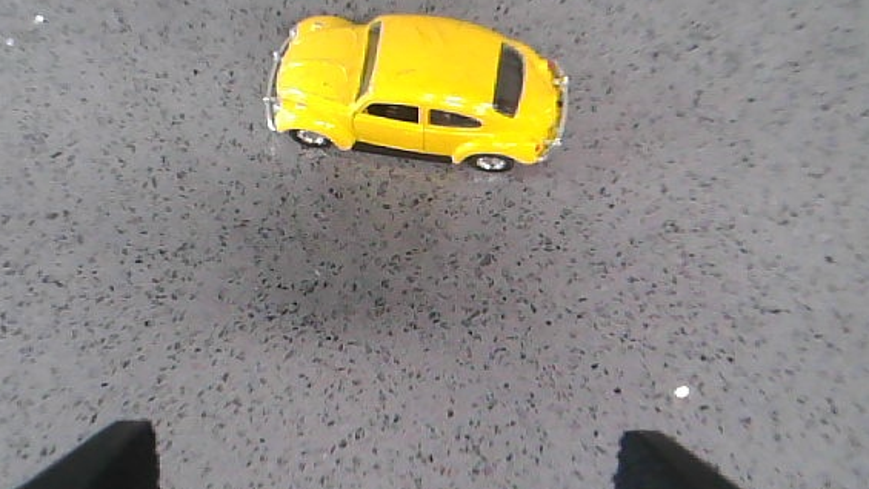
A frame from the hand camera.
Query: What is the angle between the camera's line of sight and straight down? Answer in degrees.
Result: 18
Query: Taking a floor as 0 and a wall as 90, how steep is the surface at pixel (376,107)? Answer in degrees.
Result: 74
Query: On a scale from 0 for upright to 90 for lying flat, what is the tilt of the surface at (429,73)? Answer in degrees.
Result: 86
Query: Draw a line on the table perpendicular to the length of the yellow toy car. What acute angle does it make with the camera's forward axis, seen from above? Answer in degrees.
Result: 12
